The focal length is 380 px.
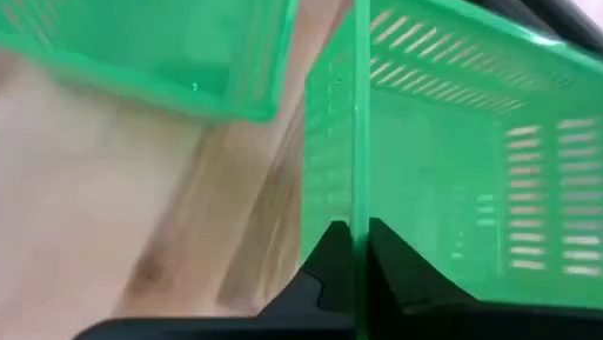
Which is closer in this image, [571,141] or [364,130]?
[364,130]

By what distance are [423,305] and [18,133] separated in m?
0.195

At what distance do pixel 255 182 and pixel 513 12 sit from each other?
302mm

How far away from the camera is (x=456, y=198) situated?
191 mm

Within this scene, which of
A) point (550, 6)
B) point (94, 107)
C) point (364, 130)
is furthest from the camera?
point (550, 6)

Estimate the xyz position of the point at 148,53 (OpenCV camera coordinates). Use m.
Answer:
(-0.084, -0.064, 0.210)

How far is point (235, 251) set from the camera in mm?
210

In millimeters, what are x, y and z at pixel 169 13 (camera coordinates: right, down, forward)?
(-76, -90, 220)

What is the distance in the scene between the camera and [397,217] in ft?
0.583

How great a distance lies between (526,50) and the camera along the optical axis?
0.155 metres

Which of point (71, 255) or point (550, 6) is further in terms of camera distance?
point (550, 6)

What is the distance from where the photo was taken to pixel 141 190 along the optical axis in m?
0.195

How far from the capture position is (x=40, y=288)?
169 mm

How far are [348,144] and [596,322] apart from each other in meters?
0.077

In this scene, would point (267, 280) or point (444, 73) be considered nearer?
point (444, 73)

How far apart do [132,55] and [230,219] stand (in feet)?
0.339

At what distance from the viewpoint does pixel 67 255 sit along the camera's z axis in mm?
176

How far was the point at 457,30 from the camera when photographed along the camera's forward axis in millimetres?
144

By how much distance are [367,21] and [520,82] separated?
0.107m

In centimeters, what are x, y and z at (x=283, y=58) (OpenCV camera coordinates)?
(-0.8, -5.4, 18.4)

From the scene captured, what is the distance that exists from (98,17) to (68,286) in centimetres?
13.7

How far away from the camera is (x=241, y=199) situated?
0.217m

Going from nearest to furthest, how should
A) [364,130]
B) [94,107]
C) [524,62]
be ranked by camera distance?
[364,130] → [524,62] → [94,107]
